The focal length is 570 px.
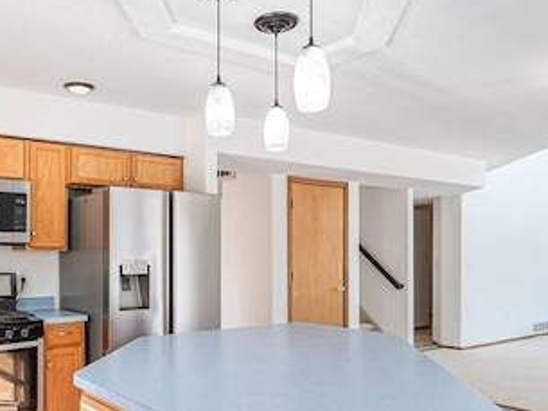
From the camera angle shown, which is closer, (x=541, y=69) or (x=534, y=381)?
(x=541, y=69)

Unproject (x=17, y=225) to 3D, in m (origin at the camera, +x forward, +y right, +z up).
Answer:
(3.37, -1.62, -0.12)

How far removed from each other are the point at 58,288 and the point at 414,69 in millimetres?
2718

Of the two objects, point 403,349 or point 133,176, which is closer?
point 403,349

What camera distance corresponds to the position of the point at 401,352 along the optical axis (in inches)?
92.1

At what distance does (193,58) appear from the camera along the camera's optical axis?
3.09 meters

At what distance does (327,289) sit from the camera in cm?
609

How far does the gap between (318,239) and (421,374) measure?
409 cm

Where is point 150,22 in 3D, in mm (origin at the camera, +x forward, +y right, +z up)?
(2581, -570, 823)

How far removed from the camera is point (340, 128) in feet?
16.3

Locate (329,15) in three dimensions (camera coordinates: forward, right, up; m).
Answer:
(2.73, 0.23, 0.85)

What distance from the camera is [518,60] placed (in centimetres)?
354

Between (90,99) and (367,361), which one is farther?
(90,99)

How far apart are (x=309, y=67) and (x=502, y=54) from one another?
6.32ft

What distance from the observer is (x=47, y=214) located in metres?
3.55

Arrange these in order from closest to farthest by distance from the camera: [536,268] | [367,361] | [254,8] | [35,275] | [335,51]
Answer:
[367,361], [254,8], [335,51], [35,275], [536,268]

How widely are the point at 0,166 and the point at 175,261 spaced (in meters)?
1.28

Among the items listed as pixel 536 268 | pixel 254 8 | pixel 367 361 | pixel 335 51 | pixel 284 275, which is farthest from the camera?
pixel 536 268

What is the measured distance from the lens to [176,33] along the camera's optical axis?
2.73m

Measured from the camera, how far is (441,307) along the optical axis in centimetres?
798

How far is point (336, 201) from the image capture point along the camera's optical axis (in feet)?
20.4

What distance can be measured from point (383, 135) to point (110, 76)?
2.78 metres

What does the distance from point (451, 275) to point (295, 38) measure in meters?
5.60
